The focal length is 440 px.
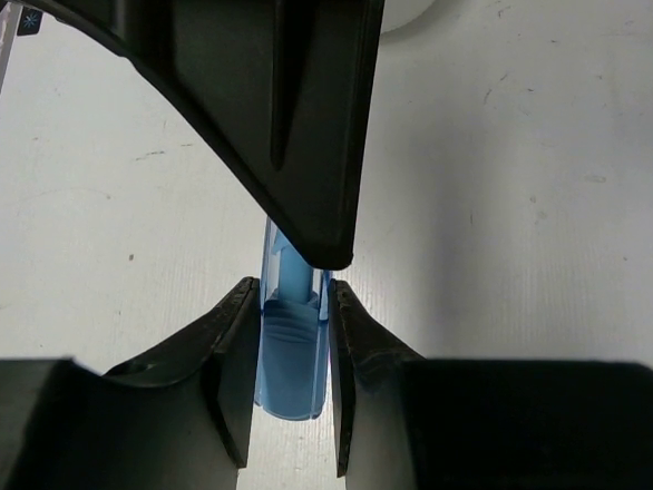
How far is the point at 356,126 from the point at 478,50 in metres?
0.351

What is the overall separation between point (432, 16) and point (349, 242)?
0.378 meters

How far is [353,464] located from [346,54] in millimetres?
94

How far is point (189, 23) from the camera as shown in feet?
0.356

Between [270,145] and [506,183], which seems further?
[506,183]

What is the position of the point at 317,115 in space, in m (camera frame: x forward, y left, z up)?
(0.116, 0.003, 0.035)

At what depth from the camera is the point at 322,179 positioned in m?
0.122

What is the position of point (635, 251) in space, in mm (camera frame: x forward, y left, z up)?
(348, -242, -5)

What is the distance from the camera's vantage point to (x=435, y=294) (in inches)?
14.57

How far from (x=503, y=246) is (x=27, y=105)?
0.546 meters

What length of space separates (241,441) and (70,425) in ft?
0.236

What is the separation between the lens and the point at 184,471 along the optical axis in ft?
0.218

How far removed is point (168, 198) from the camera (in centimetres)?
43.7

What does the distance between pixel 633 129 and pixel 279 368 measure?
1.220 feet

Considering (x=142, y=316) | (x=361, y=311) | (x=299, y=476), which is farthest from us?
(x=142, y=316)

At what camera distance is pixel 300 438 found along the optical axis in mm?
367

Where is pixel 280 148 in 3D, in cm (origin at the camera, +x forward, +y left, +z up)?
(11.9, 1.3, 2.6)

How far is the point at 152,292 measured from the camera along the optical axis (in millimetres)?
420

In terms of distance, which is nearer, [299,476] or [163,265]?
[299,476]

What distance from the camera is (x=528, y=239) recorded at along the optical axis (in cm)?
36.5

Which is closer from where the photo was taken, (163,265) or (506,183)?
(506,183)

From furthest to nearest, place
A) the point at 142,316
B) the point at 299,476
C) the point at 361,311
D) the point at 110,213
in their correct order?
the point at 110,213
the point at 142,316
the point at 299,476
the point at 361,311

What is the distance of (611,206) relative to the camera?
35.8cm
